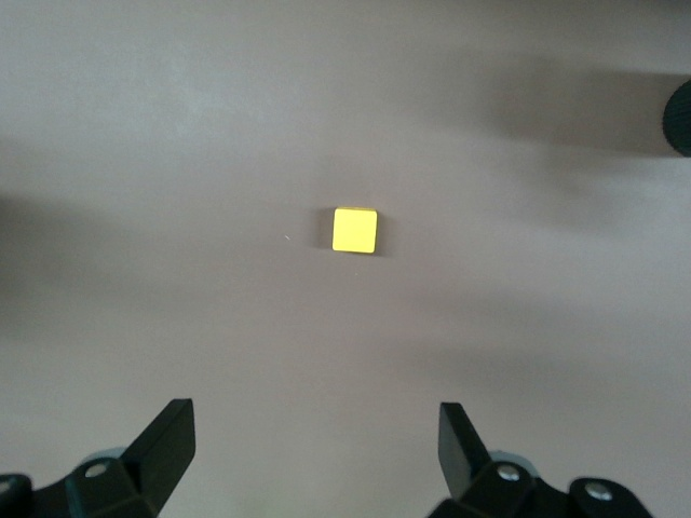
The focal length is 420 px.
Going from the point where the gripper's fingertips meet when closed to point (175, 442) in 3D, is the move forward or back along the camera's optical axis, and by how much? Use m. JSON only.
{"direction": "back", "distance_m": 0.028}

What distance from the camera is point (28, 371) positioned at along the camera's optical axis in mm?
595

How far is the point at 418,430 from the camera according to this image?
0.592 meters

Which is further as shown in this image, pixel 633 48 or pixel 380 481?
pixel 380 481

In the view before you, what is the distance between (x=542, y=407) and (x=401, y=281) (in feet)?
0.887

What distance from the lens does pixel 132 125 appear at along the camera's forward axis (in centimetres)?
52.4

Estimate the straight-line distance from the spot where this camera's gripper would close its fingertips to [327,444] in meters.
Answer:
0.484

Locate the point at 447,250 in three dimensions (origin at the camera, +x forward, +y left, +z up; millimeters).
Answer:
(542, -129, 13)

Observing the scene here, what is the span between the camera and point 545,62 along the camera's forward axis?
494mm

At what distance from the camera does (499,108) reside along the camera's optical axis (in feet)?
1.659

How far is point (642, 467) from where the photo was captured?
592mm

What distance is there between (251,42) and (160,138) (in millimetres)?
164

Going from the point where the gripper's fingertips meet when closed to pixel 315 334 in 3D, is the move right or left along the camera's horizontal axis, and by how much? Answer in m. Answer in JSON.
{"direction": "left", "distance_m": 0.033}

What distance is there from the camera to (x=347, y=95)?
509mm

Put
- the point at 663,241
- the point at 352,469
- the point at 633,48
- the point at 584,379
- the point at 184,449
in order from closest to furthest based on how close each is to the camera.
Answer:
the point at 184,449 → the point at 633,48 → the point at 663,241 → the point at 584,379 → the point at 352,469

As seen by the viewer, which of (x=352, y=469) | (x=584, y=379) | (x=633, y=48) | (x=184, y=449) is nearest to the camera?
(x=184, y=449)

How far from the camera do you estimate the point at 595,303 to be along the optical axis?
549mm

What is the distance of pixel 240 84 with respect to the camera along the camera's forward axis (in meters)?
0.510

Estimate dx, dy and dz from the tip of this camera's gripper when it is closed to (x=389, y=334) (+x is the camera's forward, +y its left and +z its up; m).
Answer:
(0.402, -0.066, -0.040)

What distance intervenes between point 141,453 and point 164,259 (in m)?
0.483

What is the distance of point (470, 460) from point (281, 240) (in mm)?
456

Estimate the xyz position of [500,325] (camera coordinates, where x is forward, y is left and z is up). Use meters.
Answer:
(0.559, -0.204, -0.087)

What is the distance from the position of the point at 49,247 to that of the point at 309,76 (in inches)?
16.36

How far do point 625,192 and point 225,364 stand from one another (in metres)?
0.573

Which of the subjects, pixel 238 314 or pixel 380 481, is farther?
pixel 380 481

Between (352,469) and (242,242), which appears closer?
(242,242)

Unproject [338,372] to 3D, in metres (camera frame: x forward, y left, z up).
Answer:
(0.580, 0.014, -0.156)
